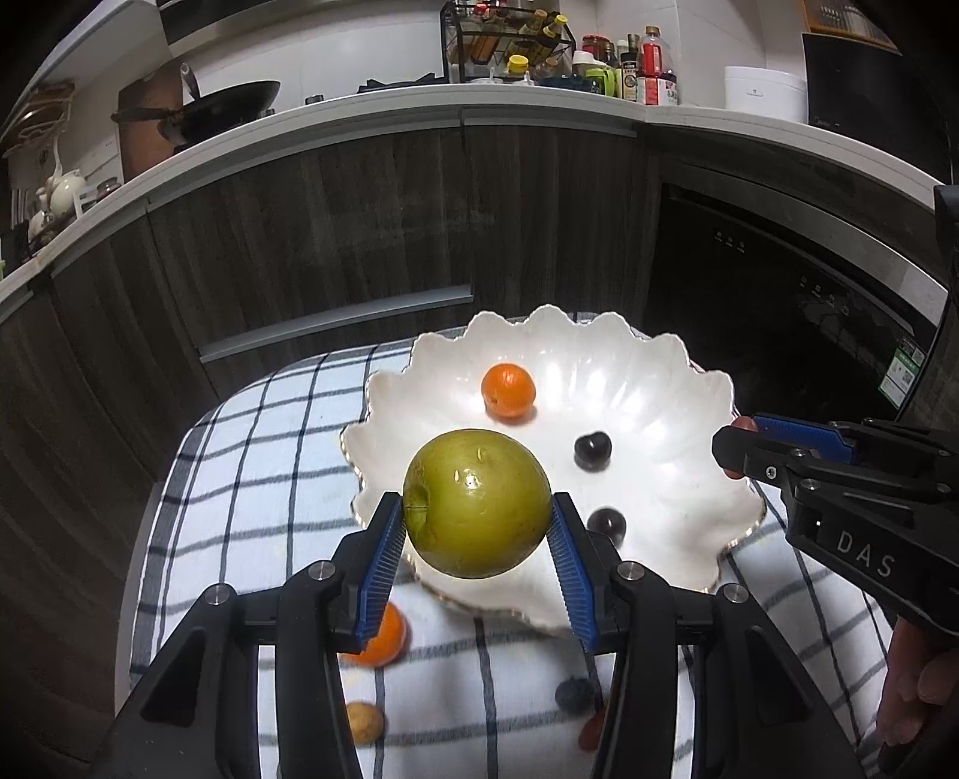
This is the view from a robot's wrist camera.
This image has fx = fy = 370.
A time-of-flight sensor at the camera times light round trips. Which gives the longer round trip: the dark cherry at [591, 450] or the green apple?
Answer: The dark cherry
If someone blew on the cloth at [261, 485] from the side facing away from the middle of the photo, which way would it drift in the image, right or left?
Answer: Right
